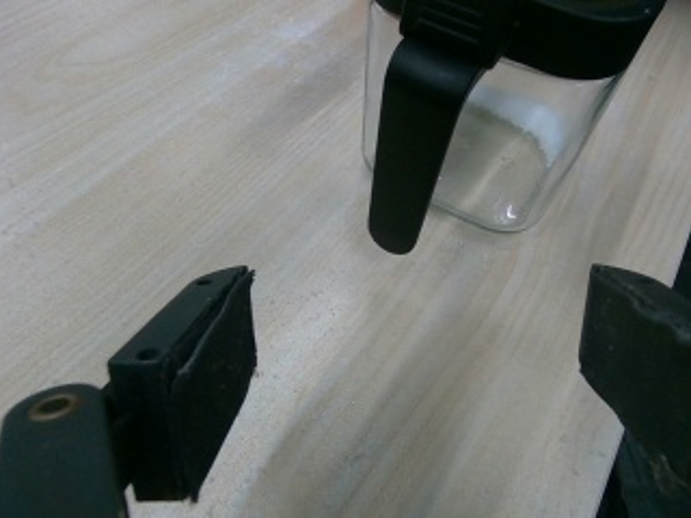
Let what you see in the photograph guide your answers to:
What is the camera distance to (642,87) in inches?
8.60

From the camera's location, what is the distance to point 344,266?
0.523ft

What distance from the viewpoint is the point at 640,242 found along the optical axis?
0.166 metres

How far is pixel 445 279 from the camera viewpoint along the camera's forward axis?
15.7 centimetres

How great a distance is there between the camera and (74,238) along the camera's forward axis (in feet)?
0.537

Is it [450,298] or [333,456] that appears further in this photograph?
[450,298]

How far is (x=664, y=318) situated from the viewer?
0.070m

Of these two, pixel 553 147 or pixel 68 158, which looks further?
pixel 68 158

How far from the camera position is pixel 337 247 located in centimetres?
16.4

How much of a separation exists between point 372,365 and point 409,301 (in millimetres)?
25

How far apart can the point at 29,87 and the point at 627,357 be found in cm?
23.9

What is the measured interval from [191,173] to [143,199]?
19mm

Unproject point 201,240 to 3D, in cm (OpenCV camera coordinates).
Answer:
(-4.9, -0.6, 16.4)

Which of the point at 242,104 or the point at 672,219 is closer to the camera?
the point at 672,219

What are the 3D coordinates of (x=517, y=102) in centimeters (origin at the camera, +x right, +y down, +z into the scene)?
(4.6, -4.2, 12.3)

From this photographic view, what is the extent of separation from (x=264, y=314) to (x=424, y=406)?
5.6 cm

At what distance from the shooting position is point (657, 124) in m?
0.203

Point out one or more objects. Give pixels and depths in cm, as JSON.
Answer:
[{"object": "jar", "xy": [497, 152], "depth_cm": 13.9}]
